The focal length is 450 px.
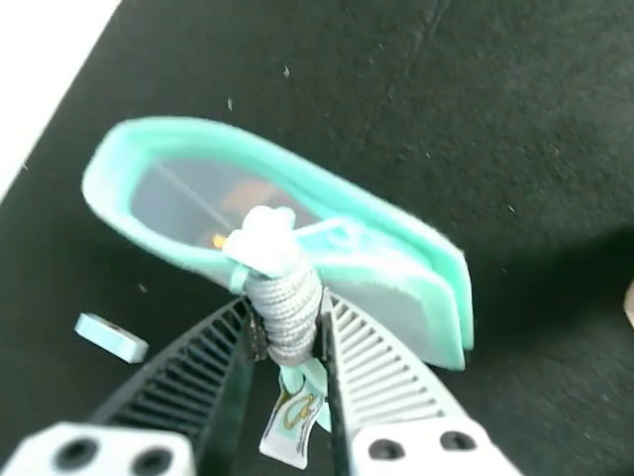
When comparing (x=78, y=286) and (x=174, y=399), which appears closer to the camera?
(x=174, y=399)

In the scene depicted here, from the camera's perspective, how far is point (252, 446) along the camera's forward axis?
0.326m

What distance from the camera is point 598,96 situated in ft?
0.978

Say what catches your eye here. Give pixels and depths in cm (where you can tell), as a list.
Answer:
- teal pouch (396,269)
- eraser (112,338): 37.1 cm

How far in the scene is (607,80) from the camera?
0.298m

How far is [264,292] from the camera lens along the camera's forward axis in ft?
0.394

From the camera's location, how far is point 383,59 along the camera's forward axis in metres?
0.345

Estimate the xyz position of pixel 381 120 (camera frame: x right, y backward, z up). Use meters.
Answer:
(0.056, -0.341, 0.084)

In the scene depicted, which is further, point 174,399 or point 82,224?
point 82,224

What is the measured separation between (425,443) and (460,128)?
285 millimetres

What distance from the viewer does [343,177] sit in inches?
13.51

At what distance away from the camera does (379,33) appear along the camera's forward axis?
34.9 cm

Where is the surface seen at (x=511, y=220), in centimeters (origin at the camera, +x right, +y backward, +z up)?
(13.7, -30.2, 0.8)

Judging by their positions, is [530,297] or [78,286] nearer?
[530,297]

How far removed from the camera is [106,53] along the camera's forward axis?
0.415 m

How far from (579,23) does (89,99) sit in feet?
1.314

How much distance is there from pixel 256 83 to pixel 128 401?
32.7 cm

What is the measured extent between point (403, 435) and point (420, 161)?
27.3 cm
